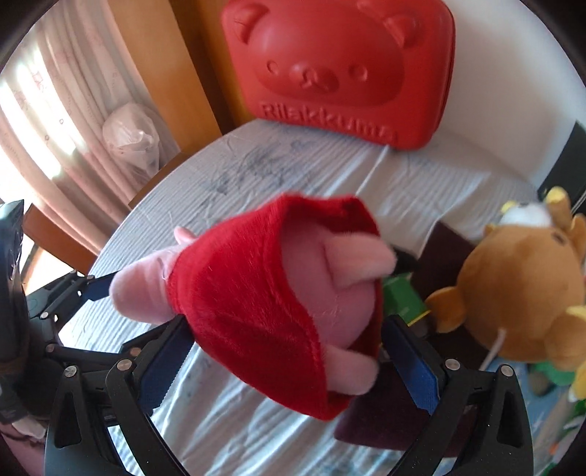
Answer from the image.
how far away is the surface at (447, 411) from the surface at (458, 292)
Report lengths in centimetres. Leave out the unit. -> 12.8
Tell me the distance between the camera and the surface at (445, 317). Report lengths in centimetres. Leave out the unit. -> 13.0
How far back from the surface at (232, 431) is the surface at (297, 114) along the optical axis? Report lengths in centimetres. Leave out the unit. -> 12.2
Check which of the surface at (119, 223) and the surface at (447, 411) is farther from the camera. -> surface at (119, 223)
Compute the depth of the surface at (270, 145) in camera coordinates. Report lengths in centimetres. Leave out the unit. -> 30.5
Where along the depth axis is the surface at (458, 292), counting from the camera? Report lengths in centimetres. Leave out the unit. -> 13.6
